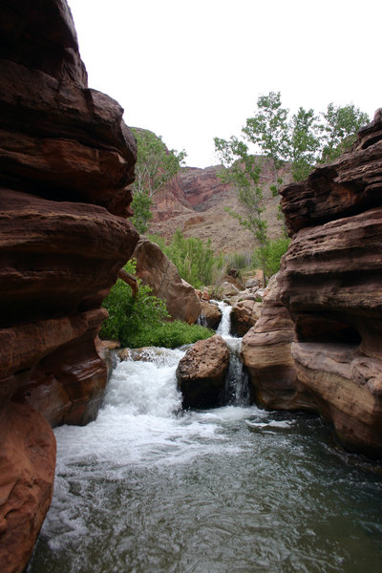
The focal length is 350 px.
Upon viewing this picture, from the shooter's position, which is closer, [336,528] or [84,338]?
[336,528]

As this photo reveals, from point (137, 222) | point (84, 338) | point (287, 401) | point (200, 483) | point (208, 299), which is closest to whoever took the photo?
point (200, 483)

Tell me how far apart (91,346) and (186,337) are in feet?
23.9

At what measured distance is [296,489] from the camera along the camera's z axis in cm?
483

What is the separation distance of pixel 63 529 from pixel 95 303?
321cm

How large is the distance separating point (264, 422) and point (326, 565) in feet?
14.3

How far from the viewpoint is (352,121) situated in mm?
24094

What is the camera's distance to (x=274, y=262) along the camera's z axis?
78.0 ft

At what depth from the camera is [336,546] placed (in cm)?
368

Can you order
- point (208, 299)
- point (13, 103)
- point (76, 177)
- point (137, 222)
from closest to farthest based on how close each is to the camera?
point (13, 103)
point (76, 177)
point (208, 299)
point (137, 222)

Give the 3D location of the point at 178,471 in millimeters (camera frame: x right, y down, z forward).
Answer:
(-199, 2847, 5441)

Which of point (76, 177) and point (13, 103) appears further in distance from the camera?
point (76, 177)

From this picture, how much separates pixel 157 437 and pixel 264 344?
10.6ft

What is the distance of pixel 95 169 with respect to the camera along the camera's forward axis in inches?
159

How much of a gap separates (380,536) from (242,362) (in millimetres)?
5817

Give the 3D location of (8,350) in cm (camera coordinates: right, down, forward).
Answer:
(-166, 58, 321)

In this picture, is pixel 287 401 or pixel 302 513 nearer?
pixel 302 513

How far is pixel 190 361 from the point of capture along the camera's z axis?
9352 millimetres

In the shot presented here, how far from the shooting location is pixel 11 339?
3277 millimetres

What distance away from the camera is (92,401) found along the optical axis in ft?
23.1

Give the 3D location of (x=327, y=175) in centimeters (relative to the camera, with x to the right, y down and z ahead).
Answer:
(238, -195, 618)

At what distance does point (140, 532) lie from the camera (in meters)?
3.88

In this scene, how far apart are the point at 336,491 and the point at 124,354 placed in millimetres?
7407
